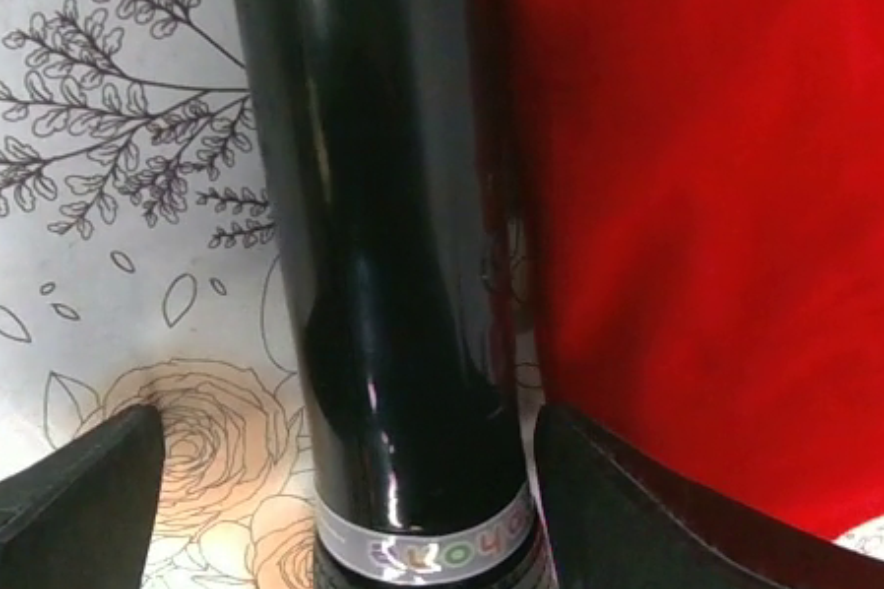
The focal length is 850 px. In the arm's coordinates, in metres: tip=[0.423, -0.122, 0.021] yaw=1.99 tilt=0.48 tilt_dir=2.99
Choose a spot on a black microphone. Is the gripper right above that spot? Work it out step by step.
Black microphone: pixel (390, 215)
Where the gripper would land: (352, 411)
Gap right in the picture ≈ -0.002 m
Gap up in the picture ≈ 0.047 m
Picture right, in the arm's axes = (cos(yaw), sin(yaw)) = (cos(1.99), sin(1.99)) = (-0.407, 0.913)
Picture up, in the arm's axes = (-sin(yaw), cos(yaw)) = (-0.913, -0.407)
Move = gap right × picture right + gap up × picture up = -0.002 × (-0.407, 0.913) + 0.047 × (-0.913, -0.407) = (-0.042, -0.021) m
New position = tip + move = (0.423, -0.122) + (-0.042, -0.021) = (0.381, -0.143) m
Length of the move = √((-0.042)² + (-0.021)²) = 0.047 m
Lined up (within 0.02 m)? 0.047 ≥ 0.02, so no
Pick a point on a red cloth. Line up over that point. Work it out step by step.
Red cloth: pixel (863, 117)
Where the gripper would land: (352, 411)
Gap right in the picture ≈ 0.077 m
Gap up in the picture ≈ 0.052 m
Picture right, in the arm's axes = (cos(yaw), sin(yaw)) = (cos(1.99), sin(1.99)) = (-0.407, 0.913)
Picture up, in the arm's axes = (-sin(yaw), cos(yaw)) = (-0.913, -0.407)
Move = gap right × picture right + gap up × picture up = 0.077 × (-0.407, 0.913) + 0.052 × (-0.913, -0.407) = (-0.079, 0.049) m
New position = tip + move = (0.423, -0.122) + (-0.079, 0.049) = (0.344, -0.073) m
Length of the move = √((-0.079)² + 0.049²) = 0.093 m
Already lined up (within 0.02 m)? 0.093 ≥ 0.02, so no
